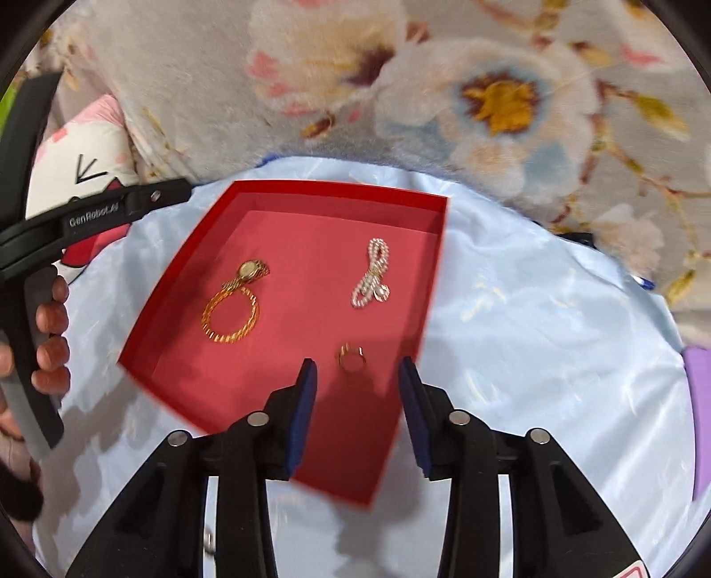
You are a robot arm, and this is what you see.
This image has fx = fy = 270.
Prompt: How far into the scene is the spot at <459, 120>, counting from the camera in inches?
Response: 8.0 inches

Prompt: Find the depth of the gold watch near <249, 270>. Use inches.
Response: 10.2 inches

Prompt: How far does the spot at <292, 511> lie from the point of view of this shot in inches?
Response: 6.0 inches

